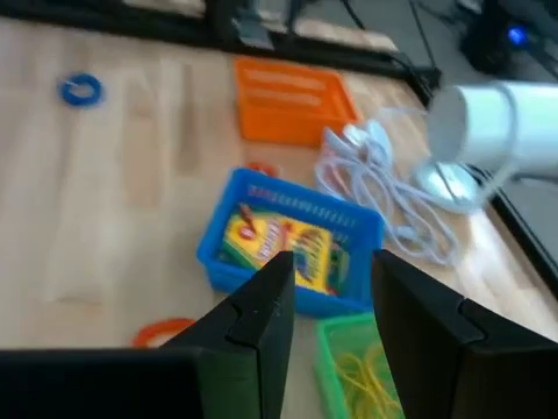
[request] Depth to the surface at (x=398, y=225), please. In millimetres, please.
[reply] Approx. 448 mm.
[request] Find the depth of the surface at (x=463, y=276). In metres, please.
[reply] Approx. 0.424 m.
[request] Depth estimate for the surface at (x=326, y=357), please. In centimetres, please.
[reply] Approx. 27.0 cm.
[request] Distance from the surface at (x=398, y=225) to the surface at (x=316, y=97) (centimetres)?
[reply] Approx. 23.2 cm.
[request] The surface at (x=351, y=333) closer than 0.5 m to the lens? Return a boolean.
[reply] True
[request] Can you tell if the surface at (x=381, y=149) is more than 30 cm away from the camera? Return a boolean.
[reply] True
